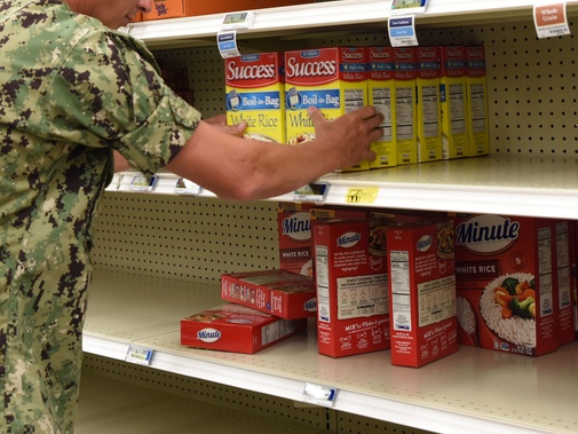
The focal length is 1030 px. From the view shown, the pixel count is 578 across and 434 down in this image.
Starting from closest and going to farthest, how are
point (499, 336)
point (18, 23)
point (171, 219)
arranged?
point (18, 23)
point (499, 336)
point (171, 219)

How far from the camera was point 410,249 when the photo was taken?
7.52 feet

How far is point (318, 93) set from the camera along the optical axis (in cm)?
235

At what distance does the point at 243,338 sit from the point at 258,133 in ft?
1.68

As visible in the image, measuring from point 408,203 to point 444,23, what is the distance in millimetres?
642

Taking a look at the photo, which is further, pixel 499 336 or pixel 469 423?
pixel 499 336

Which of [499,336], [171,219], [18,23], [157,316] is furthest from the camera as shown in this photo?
[171,219]

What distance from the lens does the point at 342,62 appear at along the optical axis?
2288 mm

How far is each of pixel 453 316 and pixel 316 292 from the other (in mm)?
345

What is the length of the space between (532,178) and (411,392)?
1.67 ft

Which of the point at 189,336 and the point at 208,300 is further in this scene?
the point at 208,300

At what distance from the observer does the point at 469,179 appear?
6.94 feet

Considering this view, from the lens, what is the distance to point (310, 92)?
7.78 feet

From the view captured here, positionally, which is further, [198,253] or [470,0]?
[198,253]

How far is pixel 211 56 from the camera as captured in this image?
11.0 feet

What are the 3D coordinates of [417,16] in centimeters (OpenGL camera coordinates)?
(25, 39, -201)

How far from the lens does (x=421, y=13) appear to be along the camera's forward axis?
2005mm

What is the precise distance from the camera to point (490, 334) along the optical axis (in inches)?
96.2

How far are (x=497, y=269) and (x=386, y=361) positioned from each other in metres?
0.33

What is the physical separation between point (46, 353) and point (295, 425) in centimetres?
136

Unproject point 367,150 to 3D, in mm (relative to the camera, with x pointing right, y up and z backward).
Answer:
(177, 149, -2304)

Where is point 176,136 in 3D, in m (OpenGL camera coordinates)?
(-0.21, 0.15, -1.89)

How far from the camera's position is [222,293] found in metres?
2.85
